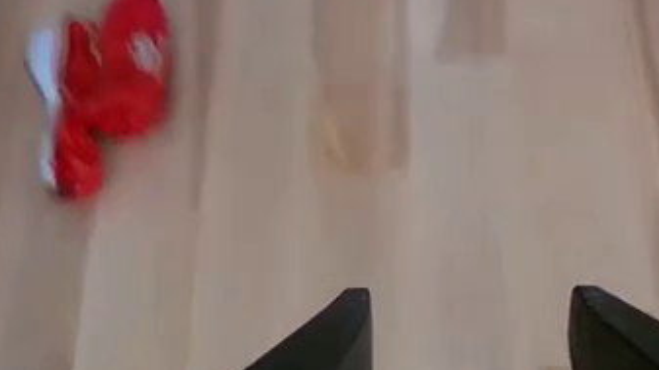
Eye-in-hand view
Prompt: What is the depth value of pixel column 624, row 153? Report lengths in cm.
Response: 23.3 cm

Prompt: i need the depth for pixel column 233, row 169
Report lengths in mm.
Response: 272 mm

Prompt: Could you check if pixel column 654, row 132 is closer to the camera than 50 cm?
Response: yes

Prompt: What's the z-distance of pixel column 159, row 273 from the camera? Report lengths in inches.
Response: 10.3 in

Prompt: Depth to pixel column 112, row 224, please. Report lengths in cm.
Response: 27.6 cm

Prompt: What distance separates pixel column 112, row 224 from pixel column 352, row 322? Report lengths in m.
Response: 0.207 m

